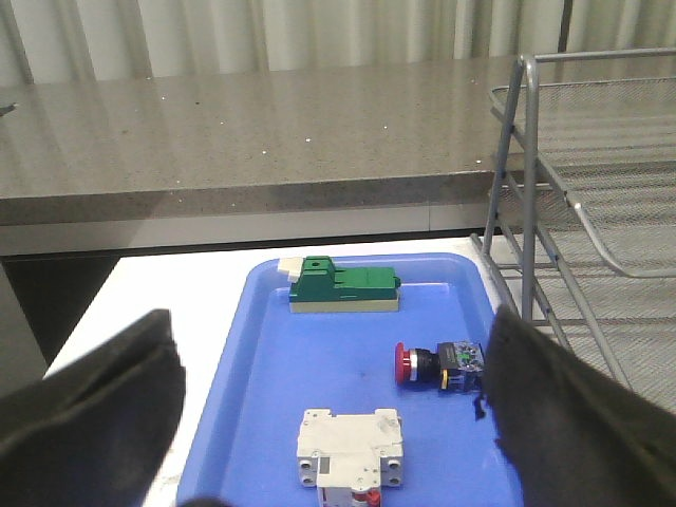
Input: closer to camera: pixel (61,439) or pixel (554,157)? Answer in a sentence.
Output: In the depth comparison of pixel (61,439) and pixel (554,157), the closer one is pixel (61,439).
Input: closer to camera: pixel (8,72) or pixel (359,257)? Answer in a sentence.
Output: In the depth comparison of pixel (8,72) and pixel (359,257), the closer one is pixel (359,257).
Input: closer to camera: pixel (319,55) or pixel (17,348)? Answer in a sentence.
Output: In the depth comparison of pixel (319,55) and pixel (17,348), the closer one is pixel (17,348).
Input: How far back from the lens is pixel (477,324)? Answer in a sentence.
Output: In camera coordinates, pixel (477,324) has a depth of 50.9cm.
